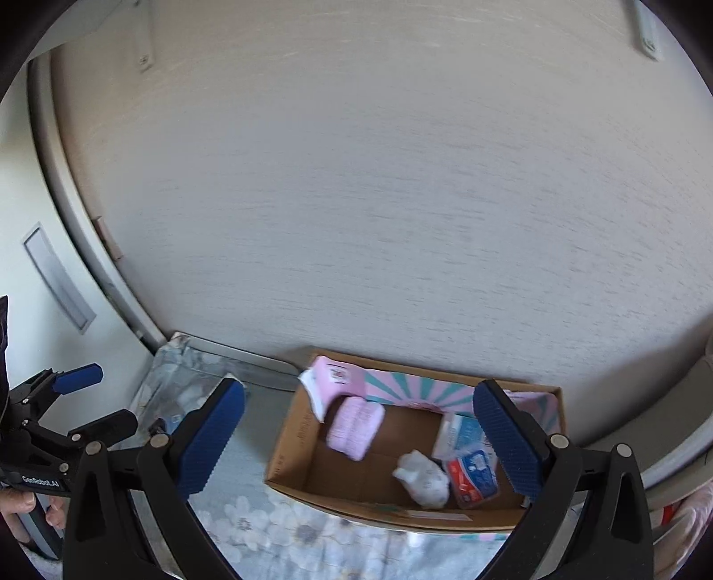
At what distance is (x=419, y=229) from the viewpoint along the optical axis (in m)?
0.20

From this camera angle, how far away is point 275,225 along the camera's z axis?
0.22 metres

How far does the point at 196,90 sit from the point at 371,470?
1.449 feet

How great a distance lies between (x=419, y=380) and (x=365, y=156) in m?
0.25

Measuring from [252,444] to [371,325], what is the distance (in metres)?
0.26

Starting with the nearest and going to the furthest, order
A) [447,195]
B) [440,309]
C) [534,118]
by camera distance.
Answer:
[534,118] < [447,195] < [440,309]

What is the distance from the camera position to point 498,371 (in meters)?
0.27

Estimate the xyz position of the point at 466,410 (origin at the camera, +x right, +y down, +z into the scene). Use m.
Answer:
(0.144, 0.139, 0.307)

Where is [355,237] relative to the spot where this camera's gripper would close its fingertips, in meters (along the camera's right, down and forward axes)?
(0.002, -0.088, 0.087)

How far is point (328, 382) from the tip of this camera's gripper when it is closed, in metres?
0.22

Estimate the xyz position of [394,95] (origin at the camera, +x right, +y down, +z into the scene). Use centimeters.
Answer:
(2.5, -12.5, 13.1)

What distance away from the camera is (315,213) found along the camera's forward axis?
0.684 feet

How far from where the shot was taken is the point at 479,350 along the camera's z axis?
0.860 feet

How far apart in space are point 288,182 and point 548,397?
365 millimetres

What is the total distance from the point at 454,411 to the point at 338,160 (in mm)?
312

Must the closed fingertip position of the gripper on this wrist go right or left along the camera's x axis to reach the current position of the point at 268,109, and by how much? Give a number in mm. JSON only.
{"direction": "left", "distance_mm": 60}

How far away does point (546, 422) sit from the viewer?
0.26 meters

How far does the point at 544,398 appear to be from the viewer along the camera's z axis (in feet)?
0.87

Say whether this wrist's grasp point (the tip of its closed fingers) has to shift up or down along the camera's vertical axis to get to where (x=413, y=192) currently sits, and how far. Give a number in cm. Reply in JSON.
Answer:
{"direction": "up", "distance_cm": 11.1}

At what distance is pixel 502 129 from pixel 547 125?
0.103 feet

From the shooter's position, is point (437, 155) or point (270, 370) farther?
point (270, 370)

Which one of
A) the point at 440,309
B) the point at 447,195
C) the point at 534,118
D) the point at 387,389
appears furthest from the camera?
the point at 387,389

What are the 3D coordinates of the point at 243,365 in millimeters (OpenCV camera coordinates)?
(-184, 109, 430)

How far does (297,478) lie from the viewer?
276 mm

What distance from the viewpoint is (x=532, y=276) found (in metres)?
0.18

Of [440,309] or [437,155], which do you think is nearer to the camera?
[437,155]

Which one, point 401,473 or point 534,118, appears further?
point 401,473
